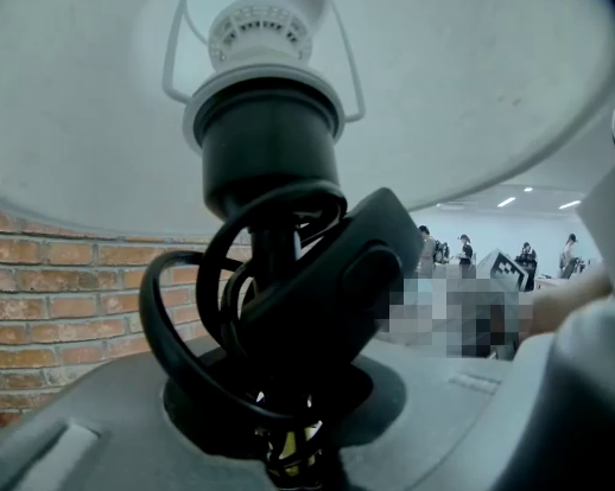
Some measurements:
distance to the surface at (191, 280) minus distance to the surface at (151, 256) (inches): 3.9
the surface at (162, 292) depth value (inches): 14.8
the surface at (144, 240) depth (inches): 13.1
